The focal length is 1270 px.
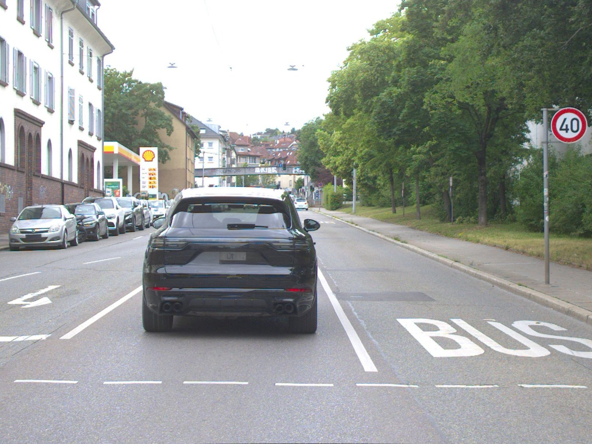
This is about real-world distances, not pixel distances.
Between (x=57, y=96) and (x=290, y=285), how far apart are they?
156 ft

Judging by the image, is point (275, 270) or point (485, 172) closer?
point (275, 270)

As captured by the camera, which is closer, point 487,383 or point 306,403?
point 306,403

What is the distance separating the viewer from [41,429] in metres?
8.63

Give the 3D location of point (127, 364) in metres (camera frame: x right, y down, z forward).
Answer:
(-1.59, 1.34, 11.98)

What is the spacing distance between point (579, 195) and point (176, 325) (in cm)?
2525

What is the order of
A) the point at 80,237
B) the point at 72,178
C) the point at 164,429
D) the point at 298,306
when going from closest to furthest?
the point at 164,429 → the point at 298,306 → the point at 80,237 → the point at 72,178

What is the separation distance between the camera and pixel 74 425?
878 cm

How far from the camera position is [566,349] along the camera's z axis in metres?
13.8

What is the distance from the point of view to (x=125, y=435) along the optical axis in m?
8.42

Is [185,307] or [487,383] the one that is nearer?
[487,383]

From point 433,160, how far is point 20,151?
60.6 ft

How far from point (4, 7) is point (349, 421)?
41.9 metres

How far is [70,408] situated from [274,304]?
418 cm

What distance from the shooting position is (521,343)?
14.2 meters

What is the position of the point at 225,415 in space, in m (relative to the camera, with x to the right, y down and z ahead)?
(-0.51, 1.39, 9.15)

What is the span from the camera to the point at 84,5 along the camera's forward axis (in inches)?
2496

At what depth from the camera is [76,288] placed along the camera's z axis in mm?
21671

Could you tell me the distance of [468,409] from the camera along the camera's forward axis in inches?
379

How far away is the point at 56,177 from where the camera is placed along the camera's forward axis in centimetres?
5873

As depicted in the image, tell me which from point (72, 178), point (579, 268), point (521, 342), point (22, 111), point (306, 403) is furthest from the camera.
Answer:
point (72, 178)

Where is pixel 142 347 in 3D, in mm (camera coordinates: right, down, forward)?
(-1605, 1298, 13242)

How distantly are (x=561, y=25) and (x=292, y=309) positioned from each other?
14.8m
